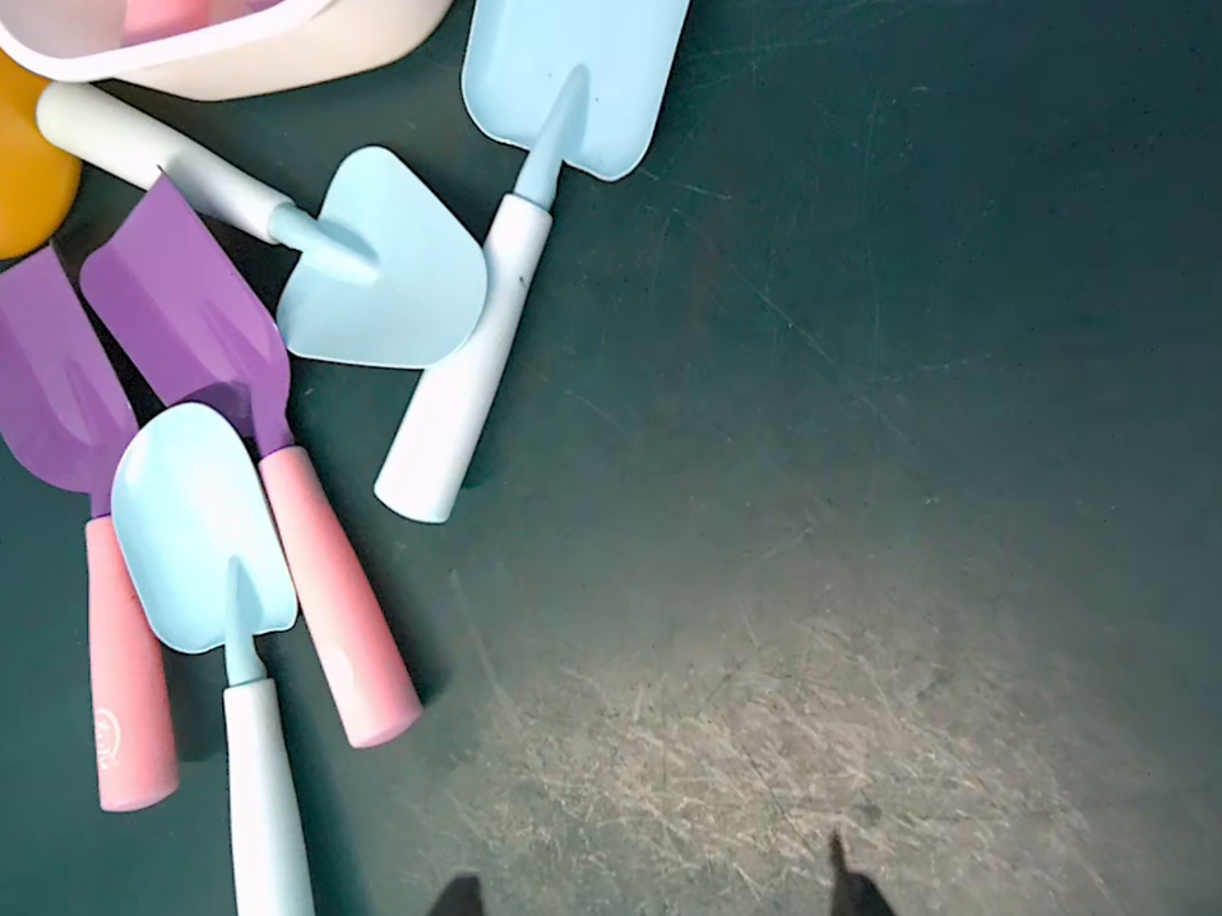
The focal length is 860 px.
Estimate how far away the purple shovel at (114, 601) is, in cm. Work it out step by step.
Real size: about 20.0 cm
Edge pixels: (9, 268), (174, 788)
Size in the image = sqrt((174 - 9)^2 + (788 - 268)^2) = 546 px
Depth = focal length * real size / size in the image = 860 * 20.0 / 546 = 31.5 cm
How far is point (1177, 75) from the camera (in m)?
0.23
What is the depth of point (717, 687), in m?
0.28
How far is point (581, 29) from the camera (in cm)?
27.3
